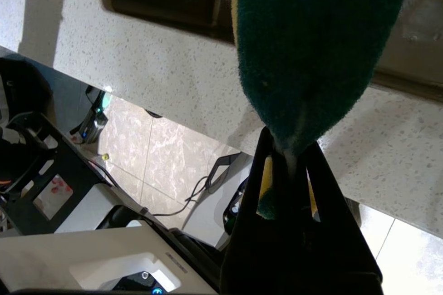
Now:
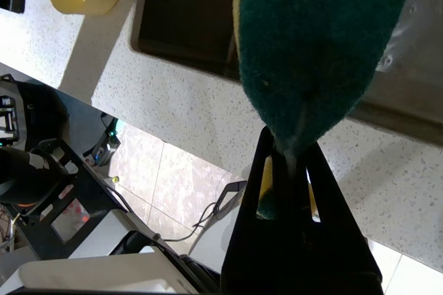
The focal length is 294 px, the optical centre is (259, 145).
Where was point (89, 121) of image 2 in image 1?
[74, 98]
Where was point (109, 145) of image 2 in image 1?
[96, 122]
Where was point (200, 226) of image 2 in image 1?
[192, 201]
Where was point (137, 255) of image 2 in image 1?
[123, 229]
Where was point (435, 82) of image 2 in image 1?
[432, 42]
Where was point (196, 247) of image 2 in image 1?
[189, 221]
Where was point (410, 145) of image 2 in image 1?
[407, 103]
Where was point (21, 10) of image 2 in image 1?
out of view
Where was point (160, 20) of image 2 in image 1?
out of view
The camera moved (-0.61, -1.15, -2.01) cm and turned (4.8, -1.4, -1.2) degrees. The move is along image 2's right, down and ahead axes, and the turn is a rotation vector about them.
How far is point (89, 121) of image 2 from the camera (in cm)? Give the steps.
Match in image 1: (74, 98)
Lens distortion: small
Without the rotation = (74, 98) rotated by (-4.8, 1.4, 1.2) degrees = (86, 120)
Shift in x = 86 - 89 = -3 px, too small to triangulate
Estimated depth: about 177.4 cm
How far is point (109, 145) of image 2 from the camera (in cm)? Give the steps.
Match in image 1: (96, 122)
Lens distortion: small
Without the rotation = (96, 122) rotated by (-4.8, 1.4, 1.2) degrees = (106, 144)
Shift in x = 106 - 109 = -3 px, too small to triangulate
Estimated depth: about 170.9 cm
